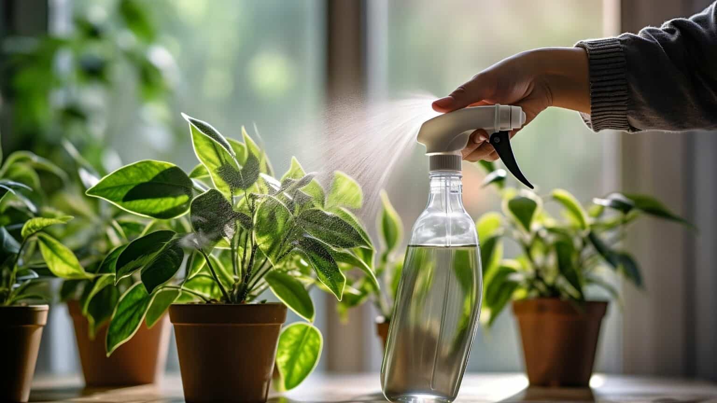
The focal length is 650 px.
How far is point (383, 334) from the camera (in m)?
1.001
